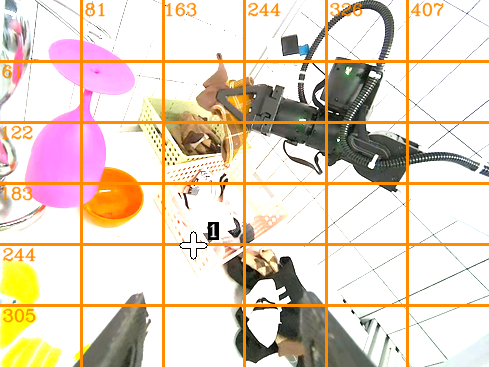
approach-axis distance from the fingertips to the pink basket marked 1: 11.5 inches
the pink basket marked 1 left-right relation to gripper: Left
